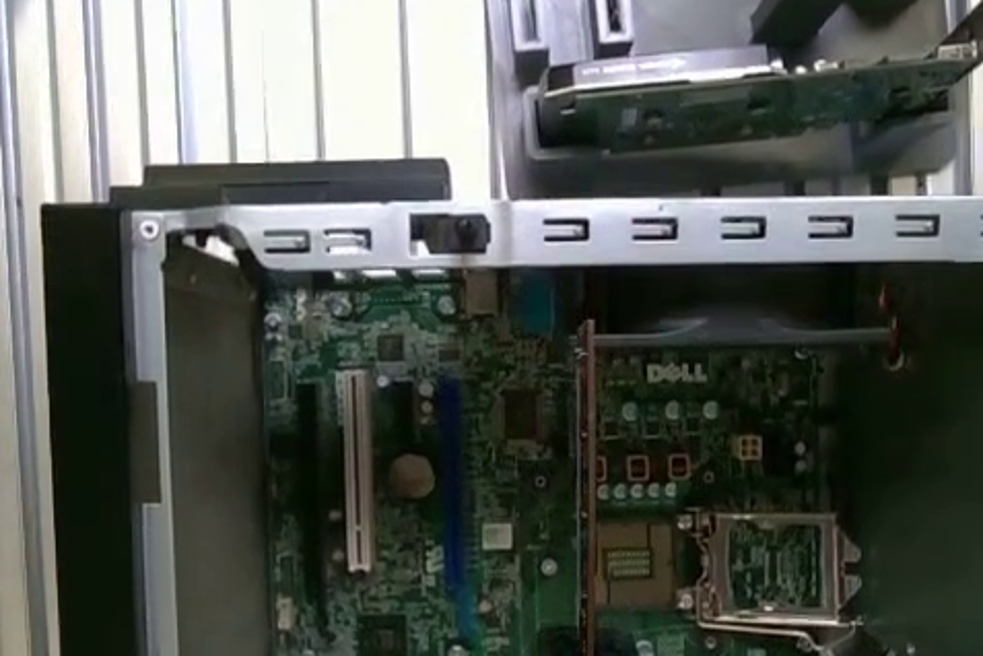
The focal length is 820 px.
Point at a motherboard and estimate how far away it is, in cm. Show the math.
Position in the image: (429, 522)
Edges: (268, 513), (824, 507)
Size in pixels = √((824 − 268)² + (513 − 507)²) = 556 px
Physical size ≈ 24.6 cm
Depth = focal length × physical size / size in pixels = 820 × 24.6 / 556 = 36.3 cm
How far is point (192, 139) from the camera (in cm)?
36.3
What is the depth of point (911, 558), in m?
0.30
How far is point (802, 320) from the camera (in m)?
0.22
